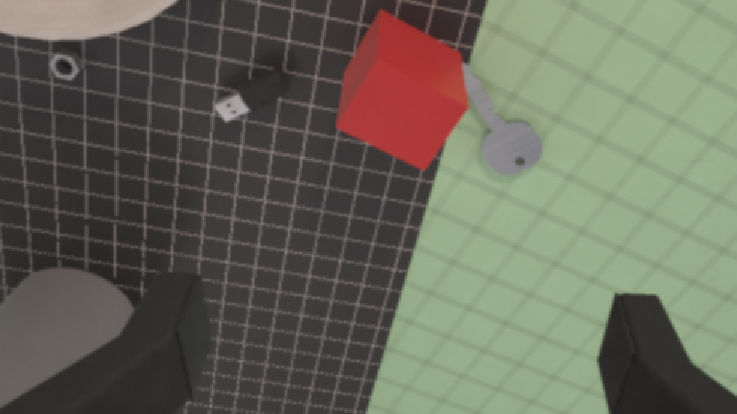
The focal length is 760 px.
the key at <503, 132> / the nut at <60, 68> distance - 175 mm.
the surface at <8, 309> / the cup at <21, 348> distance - 33 mm.
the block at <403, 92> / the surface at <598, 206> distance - 125 mm.
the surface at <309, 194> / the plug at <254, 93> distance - 57 mm.
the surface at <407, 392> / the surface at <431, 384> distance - 14 mm.
